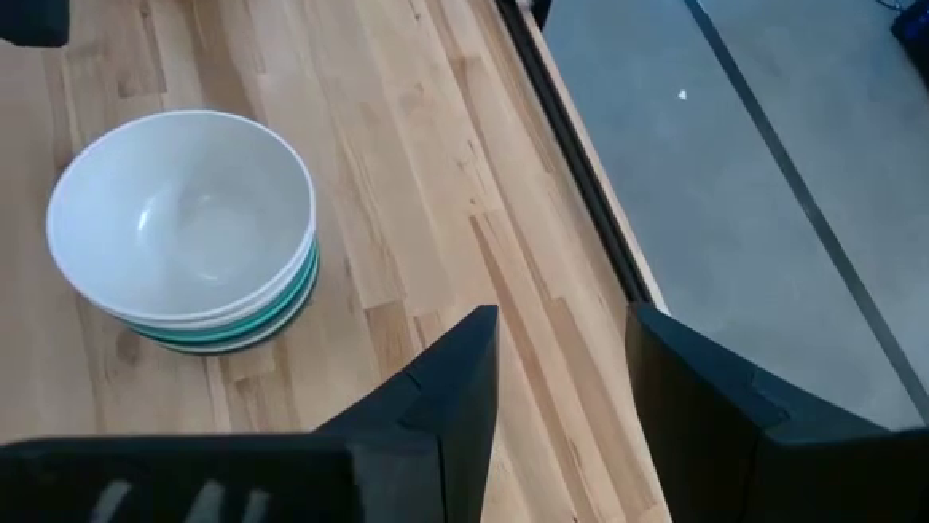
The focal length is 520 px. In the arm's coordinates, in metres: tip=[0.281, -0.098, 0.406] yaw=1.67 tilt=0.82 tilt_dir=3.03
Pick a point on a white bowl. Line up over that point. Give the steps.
White bowl: pixel (182, 211)
Spot straight below the gripper: (426, 446)
Error right in the image ≈ -0.201 m
Error up in the image ≈ 0.149 m
Image right, in the arm's axes = (cos(yaw), sin(yaw)) = (cos(1.67), sin(1.67)) = (-0.099, 0.995)
Image up, in the arm's axes = (-sin(yaw), cos(yaw)) = (-0.995, -0.099)
Move = error right × image right + error up × image up = -0.201 × (-0.099, 0.995) + 0.149 × (-0.995, -0.099) = (-0.128, -0.215) m
New position = tip + move = (0.281, -0.098) + (-0.128, -0.215) = (0.153, -0.313) m
Length of the move = √((-0.128)² + (-0.215)²) = 0.250 m
Lined up before moving (within 0.02 m)? 0.250 ≥ 0.02, so no
